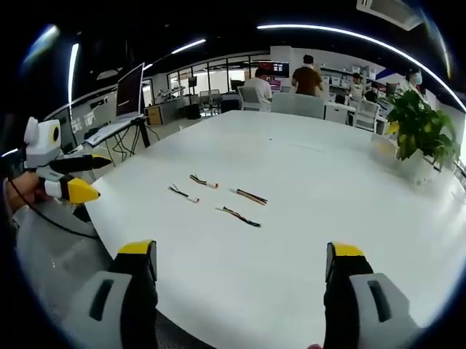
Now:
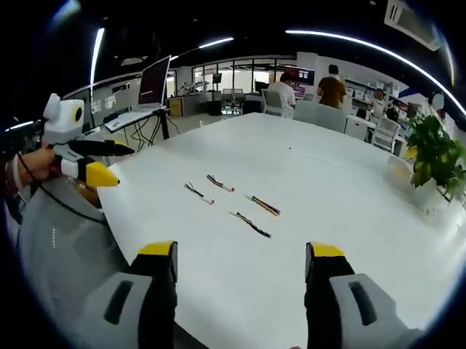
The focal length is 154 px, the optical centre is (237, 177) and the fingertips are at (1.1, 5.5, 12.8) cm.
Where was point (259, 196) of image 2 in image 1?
[243, 188]
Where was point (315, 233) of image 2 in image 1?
[306, 217]
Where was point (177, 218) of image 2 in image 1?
[164, 221]
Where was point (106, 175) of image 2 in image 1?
[87, 190]
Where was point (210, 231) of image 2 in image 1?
[198, 229]
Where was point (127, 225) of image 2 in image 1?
[117, 235]
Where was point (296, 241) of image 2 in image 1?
[289, 228]
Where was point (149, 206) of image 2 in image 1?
[136, 213]
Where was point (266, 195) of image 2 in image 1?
[251, 187]
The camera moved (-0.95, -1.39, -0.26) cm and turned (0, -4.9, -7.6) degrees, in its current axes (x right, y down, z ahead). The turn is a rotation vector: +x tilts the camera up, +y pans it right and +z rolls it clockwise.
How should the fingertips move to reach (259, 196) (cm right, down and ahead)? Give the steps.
Match in image 1: (243, 188)
Lens distortion: small
Corrected for the turn = (243, 188) rotated by (0, 4.9, 7.6) degrees = (255, 190)
Disparity in y = 190 − 196 = -6 px, too small to triangulate
Estimated depth ≈ 33.8 cm
Right of the camera = (x − centre x) × depth ÷ focal length = (259 − 237) × 33.8 ÷ 154 = 4.8 cm
Down from the camera = (y − centre y) × depth ÷ focal length = (196 − 177) × 33.8 ÷ 154 = 4.2 cm
From the fingertips = (right, down, depth) − fingertips = (4.8, 4.2, 33.8) − (1.1, 5.5, 12.8) = (3.7, -1.3, 21.0) cm
If I closed now, would that point be between the fingertips? no
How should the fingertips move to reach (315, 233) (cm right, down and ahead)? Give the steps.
Match in image 1: (306, 217)
Lens distortion: too large to triangulate
Estimated depth ≈ 24.7 cm
Right of the camera ≈ 14.6 cm
Down from the camera ≈ 10.5 cm
From the fingertips = (right, down, depth) − fingertips = (14.6, 10.5, 24.7) − (1.1, 5.5, 12.8) = (13.5, 5.0, 11.9) cm
If I closed now, would that point be between the fingertips? no
